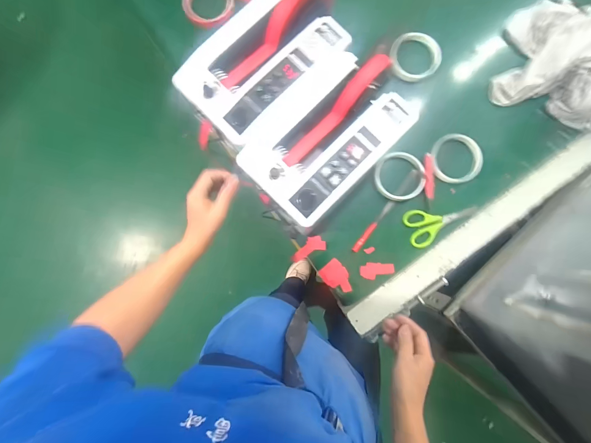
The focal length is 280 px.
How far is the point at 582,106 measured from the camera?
44.5cm

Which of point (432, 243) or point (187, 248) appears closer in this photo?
point (187, 248)

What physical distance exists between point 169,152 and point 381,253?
1738 millimetres

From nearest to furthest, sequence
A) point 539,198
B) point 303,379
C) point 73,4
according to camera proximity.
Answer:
1. point 303,379
2. point 539,198
3. point 73,4

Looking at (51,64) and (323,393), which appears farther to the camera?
(51,64)

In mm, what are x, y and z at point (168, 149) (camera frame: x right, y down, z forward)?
(-829, -472, 1831)

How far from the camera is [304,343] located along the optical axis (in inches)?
15.82

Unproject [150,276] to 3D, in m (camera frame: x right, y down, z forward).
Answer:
(-0.181, 0.069, 0.354)

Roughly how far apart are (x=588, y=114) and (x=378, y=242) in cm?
40.5

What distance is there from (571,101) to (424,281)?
381 mm

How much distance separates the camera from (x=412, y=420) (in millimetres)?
355

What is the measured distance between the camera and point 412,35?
19.60 inches

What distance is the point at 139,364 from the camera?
0.747 metres

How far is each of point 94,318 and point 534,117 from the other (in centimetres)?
74.3

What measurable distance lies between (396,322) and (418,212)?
0.190 metres

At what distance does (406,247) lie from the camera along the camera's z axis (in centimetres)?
49.1

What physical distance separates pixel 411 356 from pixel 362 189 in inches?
10.61

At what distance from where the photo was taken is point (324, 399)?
1.150 ft

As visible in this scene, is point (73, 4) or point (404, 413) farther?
point (73, 4)

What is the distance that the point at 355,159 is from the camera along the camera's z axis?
1.159 ft

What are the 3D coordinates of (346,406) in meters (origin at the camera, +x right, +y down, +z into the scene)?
(0.066, 0.239, 0.366)

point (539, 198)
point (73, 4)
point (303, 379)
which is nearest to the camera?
point (303, 379)

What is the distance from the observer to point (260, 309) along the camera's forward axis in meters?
0.486
